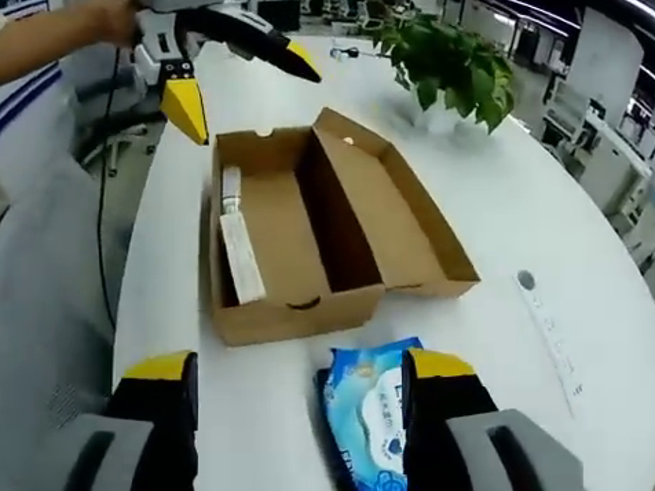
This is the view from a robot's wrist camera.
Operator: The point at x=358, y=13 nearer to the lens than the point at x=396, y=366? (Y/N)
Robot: N
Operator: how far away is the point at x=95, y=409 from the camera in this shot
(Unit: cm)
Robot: 20.8 cm
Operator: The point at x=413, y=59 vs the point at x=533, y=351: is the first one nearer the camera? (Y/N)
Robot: N
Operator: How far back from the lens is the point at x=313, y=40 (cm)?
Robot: 129.0 cm
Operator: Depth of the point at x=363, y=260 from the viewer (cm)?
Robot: 30.0 cm
